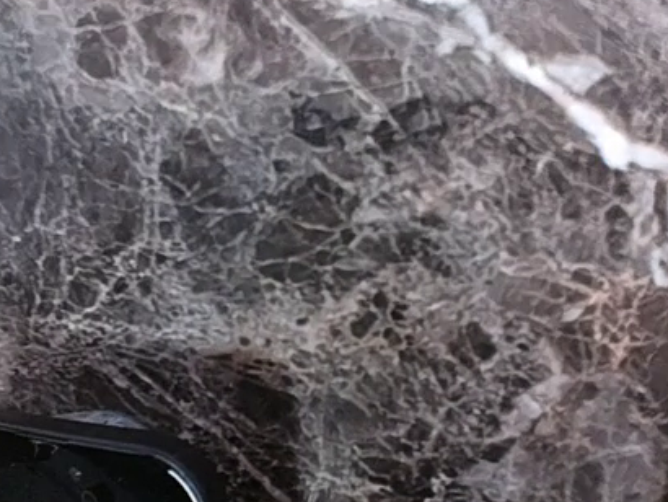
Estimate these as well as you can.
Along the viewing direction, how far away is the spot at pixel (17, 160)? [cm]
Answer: Approximately 11.9 cm.
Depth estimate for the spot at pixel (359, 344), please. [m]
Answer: Approximately 0.107 m.
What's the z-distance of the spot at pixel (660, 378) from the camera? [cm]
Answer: Approximately 9.8 cm.
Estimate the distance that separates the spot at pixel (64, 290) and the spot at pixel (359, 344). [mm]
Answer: Approximately 67 mm.
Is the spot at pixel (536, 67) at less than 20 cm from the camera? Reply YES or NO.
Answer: YES.
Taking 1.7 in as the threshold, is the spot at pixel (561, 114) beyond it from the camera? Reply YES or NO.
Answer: YES.
